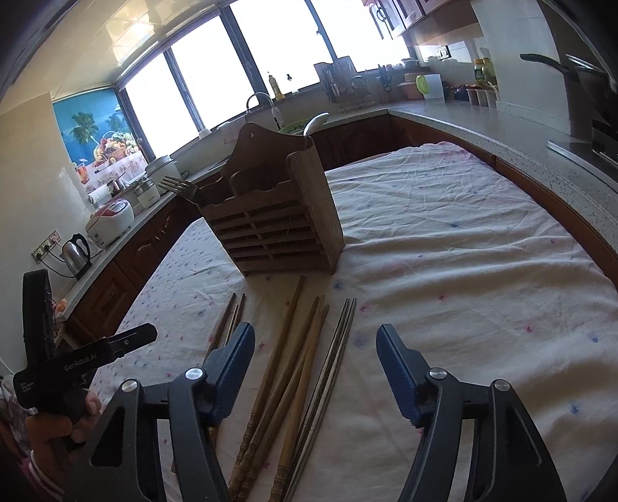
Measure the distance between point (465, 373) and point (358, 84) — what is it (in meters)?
1.645

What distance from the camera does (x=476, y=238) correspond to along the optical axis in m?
0.222

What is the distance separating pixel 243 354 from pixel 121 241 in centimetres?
124.5

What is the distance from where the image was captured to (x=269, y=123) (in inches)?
60.79

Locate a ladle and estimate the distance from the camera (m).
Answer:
[315, 123], 0.217 m

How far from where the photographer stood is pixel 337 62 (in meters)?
1.125

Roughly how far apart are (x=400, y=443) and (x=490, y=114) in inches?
33.23

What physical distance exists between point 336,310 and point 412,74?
66.72 inches

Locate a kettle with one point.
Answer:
(77,251)

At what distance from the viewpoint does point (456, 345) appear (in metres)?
0.151

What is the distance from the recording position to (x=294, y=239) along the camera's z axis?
251 millimetres

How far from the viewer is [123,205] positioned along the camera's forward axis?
1002 mm

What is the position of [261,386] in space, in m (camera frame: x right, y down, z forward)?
(-0.044, 0.103, 0.181)

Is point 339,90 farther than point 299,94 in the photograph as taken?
No

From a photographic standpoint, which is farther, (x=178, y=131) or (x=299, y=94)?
(x=178, y=131)

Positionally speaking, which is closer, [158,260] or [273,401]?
[273,401]

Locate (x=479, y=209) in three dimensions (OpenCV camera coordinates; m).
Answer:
(0.223, -0.075, 0.256)

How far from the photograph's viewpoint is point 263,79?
1.462 m

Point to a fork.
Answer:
[181, 189]

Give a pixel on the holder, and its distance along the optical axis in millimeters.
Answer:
[278,216], 236 millimeters

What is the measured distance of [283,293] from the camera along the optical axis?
0.271 m
